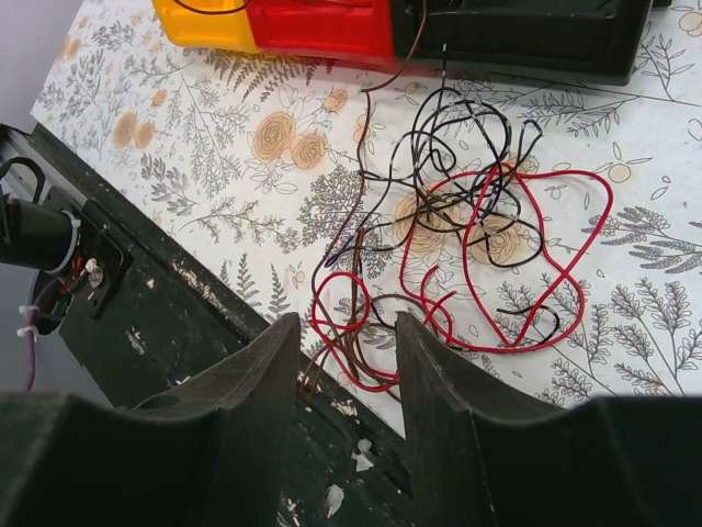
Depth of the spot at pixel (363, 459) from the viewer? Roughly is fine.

That's 24 cm.

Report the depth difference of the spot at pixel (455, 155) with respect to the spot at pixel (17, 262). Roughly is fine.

I'd say -15 cm.

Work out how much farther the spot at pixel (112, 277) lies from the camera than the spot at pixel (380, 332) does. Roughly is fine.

Roughly 14 cm.

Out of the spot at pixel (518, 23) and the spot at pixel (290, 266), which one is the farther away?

The spot at pixel (290, 266) lies farther out.

